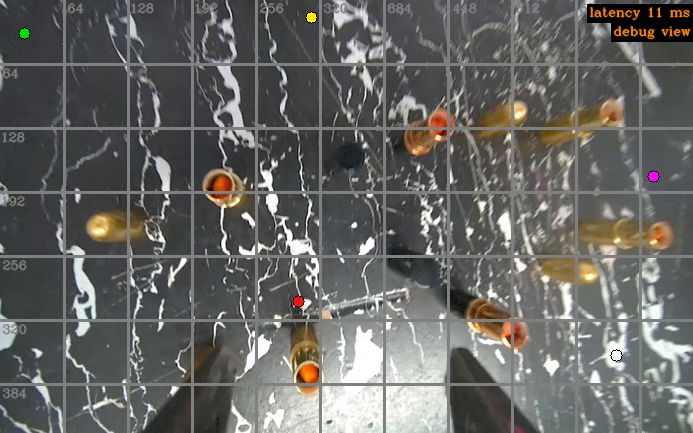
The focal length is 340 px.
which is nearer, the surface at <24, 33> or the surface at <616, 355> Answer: surface at <24, 33>
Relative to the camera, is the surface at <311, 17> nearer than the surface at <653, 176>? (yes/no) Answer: Yes
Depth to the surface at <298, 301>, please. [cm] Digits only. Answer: 24.5
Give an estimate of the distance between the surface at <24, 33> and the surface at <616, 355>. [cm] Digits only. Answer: 48.3
